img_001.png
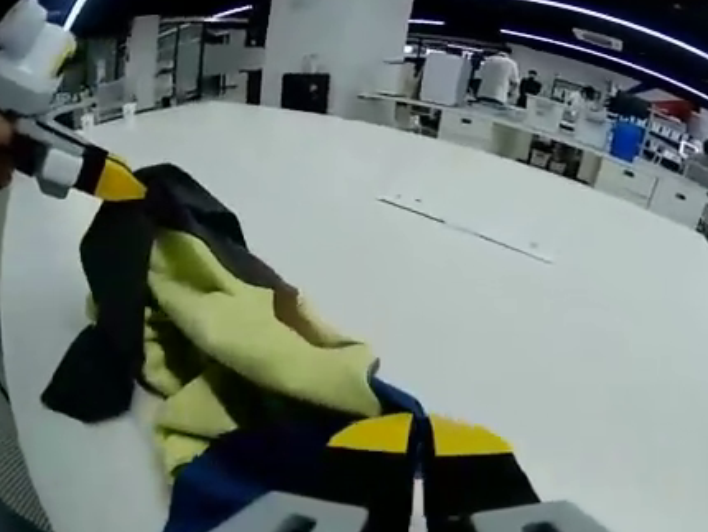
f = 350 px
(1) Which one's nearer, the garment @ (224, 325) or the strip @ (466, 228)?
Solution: the garment
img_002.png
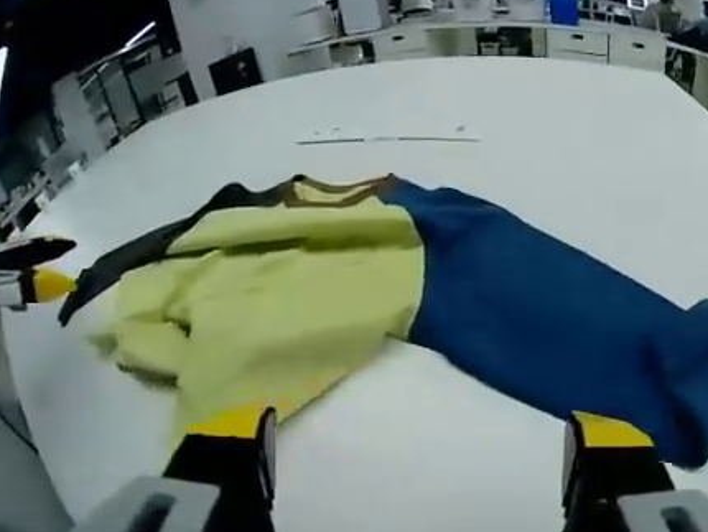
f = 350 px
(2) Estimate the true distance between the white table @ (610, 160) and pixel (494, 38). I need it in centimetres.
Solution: about 476.7 centimeters
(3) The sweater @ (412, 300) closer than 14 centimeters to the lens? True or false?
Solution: false
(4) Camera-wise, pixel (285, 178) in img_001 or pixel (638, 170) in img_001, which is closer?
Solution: pixel (285, 178) in img_001
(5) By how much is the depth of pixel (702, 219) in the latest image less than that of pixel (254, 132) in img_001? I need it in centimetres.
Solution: 76.4 centimeters
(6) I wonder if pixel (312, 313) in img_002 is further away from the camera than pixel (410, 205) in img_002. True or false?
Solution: false
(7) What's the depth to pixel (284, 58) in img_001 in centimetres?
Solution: about 277.4 centimeters
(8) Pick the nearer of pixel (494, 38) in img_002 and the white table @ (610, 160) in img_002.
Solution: the white table @ (610, 160) in img_002
